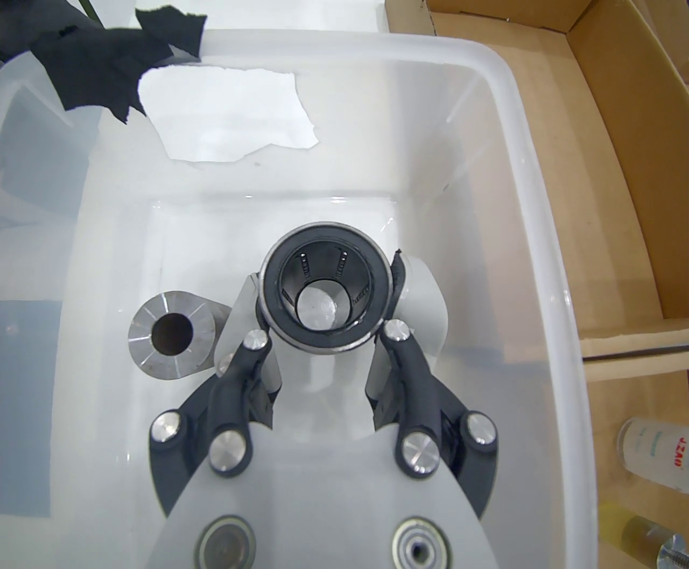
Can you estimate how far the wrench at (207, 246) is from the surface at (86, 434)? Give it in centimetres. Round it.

This image doesn't seem to have a wrench in it.

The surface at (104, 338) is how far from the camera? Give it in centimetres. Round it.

about 15 centimetres

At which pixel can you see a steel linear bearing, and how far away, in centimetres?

(371, 303), 10 centimetres

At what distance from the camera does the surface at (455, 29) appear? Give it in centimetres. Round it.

about 23 centimetres

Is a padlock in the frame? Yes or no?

no

